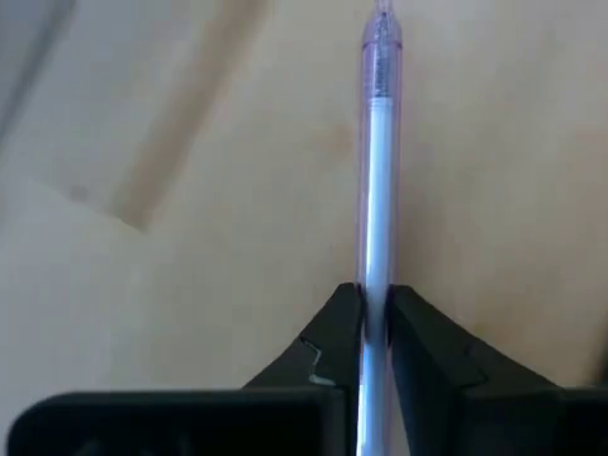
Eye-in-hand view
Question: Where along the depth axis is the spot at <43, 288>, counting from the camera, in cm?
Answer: Approximately 11.5 centimetres.

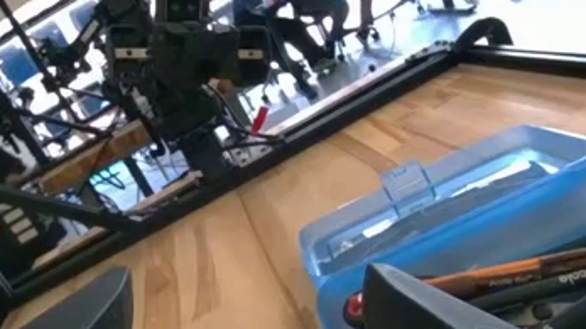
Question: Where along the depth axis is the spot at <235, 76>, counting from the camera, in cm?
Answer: Approximately 58.7 centimetres.

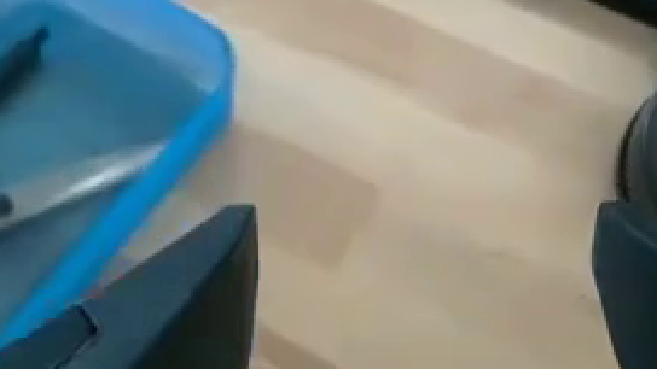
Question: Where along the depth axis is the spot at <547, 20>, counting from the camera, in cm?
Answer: Approximately 37.4 centimetres.

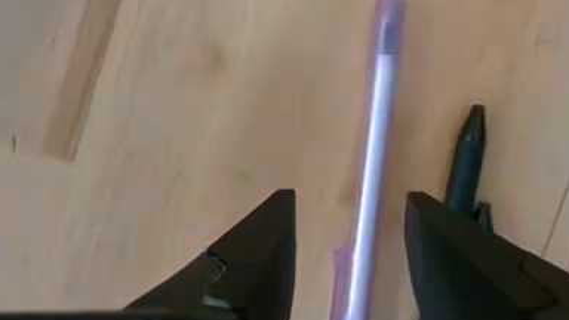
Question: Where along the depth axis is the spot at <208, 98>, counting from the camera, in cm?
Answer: Approximately 16.9 centimetres.

